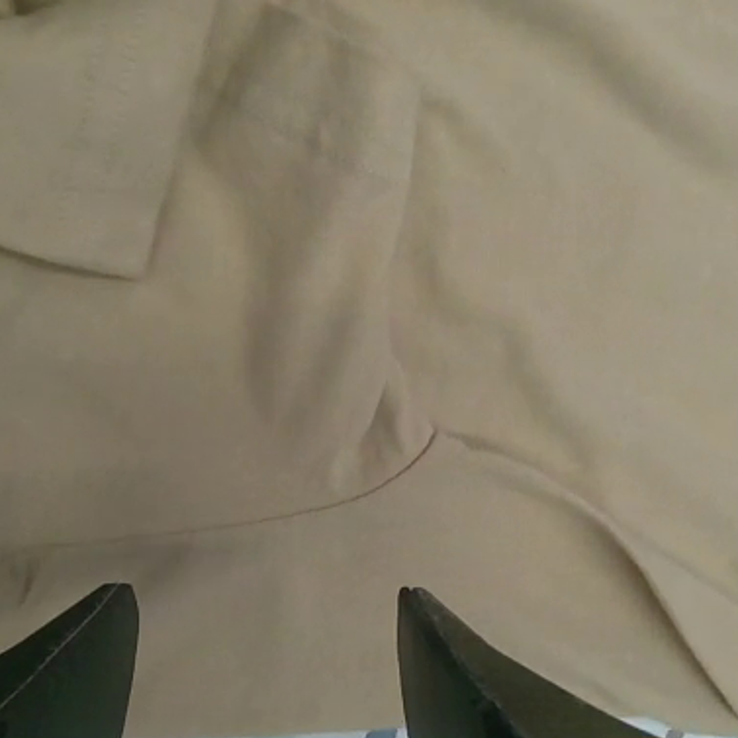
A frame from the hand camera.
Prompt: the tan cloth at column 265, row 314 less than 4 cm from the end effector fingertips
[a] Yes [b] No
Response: b

